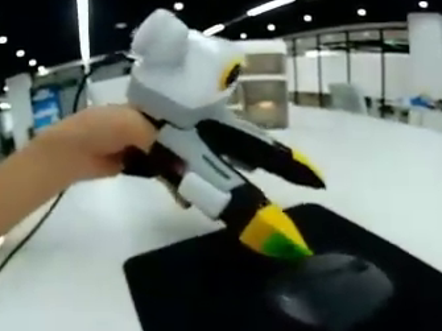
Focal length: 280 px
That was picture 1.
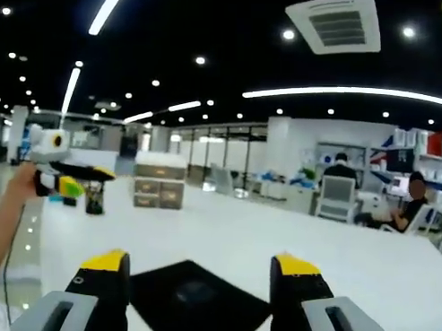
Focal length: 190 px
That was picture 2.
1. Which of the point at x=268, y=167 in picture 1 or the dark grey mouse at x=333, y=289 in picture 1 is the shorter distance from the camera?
The dark grey mouse at x=333, y=289 in picture 1.
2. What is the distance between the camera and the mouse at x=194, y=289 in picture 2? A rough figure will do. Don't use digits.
Two hundred eighty-eight millimetres.
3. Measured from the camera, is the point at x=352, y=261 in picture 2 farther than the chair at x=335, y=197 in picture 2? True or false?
False.
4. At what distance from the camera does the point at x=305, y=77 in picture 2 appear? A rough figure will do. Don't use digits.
Three thousand one hundred sixty-one millimetres.
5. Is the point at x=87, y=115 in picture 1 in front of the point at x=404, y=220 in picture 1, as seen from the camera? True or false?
True.
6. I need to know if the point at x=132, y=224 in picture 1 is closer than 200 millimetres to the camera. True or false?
False.
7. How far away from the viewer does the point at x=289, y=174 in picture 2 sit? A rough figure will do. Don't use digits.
Five thousand one hundred seventy-eight millimetres.
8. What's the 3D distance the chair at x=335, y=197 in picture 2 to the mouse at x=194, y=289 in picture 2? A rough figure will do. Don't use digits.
Two thousand two hundred fifty-five millimetres.
